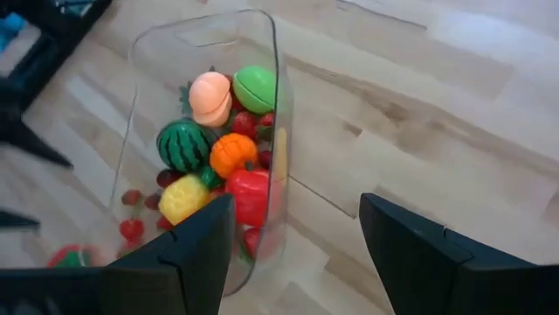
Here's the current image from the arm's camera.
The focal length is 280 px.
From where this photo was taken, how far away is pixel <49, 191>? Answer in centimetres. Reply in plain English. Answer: From where the picture was taken, pixel <49, 191> is about 42.9 cm away.
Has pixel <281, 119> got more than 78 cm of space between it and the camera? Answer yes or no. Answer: no
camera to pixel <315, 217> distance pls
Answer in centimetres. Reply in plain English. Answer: The camera's distance to pixel <315, 217> comes out to 30.0 cm.
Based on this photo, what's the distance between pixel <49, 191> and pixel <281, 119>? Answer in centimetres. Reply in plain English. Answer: The 3D distance between pixel <49, 191> and pixel <281, 119> comes to 38.2 cm.
